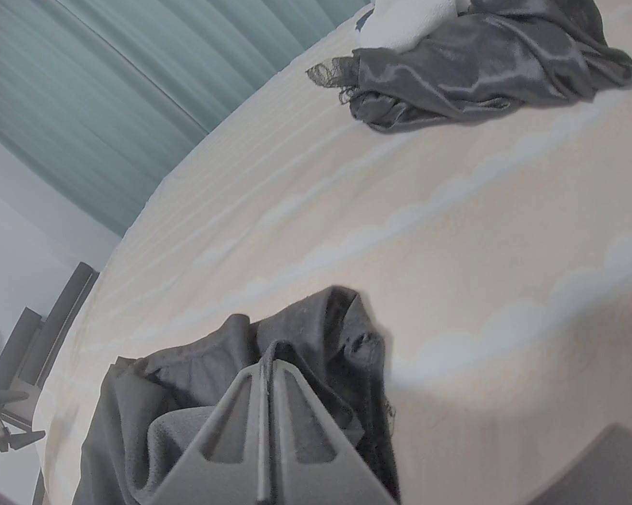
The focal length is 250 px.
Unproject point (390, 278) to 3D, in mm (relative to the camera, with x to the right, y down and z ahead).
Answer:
(38, 13, 126)

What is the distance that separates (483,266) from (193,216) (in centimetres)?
40.8

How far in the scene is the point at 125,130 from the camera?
128.9 centimetres

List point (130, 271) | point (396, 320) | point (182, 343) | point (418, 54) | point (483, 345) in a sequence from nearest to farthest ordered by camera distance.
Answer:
point (483, 345) < point (396, 320) < point (418, 54) < point (182, 343) < point (130, 271)

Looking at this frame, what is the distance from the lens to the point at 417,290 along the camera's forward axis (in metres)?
0.115

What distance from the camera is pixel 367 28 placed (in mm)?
189

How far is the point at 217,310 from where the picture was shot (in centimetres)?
19.3

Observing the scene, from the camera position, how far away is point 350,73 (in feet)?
0.640

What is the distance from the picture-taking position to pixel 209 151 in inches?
28.44

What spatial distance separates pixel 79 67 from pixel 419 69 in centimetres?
200.9

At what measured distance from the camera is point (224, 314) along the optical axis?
0.185m

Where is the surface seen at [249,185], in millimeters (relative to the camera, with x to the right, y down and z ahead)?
(-84, -87, 308)

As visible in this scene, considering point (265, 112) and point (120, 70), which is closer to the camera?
point (265, 112)

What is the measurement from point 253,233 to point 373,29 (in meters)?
0.226

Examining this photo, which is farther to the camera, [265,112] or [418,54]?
[265,112]

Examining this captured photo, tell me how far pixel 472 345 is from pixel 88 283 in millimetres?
2641

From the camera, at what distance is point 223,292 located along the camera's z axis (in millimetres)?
204

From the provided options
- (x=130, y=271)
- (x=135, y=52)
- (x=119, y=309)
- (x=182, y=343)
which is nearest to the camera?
(x=182, y=343)

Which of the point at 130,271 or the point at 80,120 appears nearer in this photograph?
the point at 130,271

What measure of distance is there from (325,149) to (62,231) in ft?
8.610

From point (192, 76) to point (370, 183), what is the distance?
1550 millimetres

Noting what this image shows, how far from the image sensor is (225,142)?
625 mm

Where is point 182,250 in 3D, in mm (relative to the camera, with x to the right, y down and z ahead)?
(-191, -1, 325)
